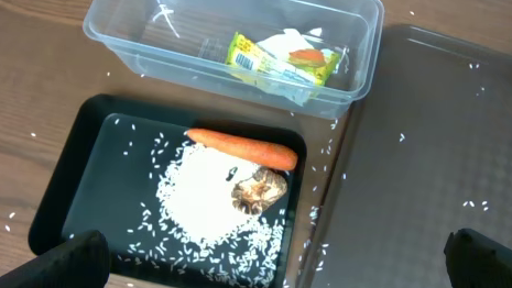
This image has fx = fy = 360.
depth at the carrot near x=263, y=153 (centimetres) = 41.2
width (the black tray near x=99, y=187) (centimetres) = 27.6
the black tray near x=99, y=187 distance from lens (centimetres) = 42.0
